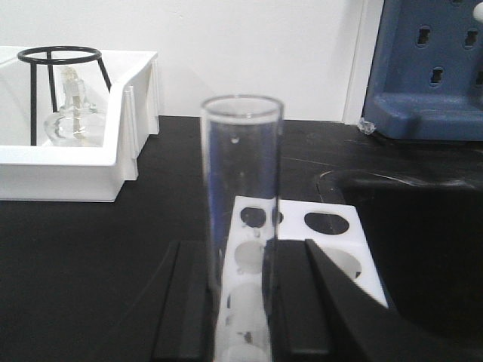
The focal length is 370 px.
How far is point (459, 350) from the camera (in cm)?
6.2
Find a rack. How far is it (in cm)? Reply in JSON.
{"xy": [290, 207], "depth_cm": 25.5}
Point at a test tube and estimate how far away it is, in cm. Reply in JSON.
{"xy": [241, 167], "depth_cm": 8.7}
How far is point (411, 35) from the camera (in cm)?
53.7
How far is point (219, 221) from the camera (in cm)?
9.3
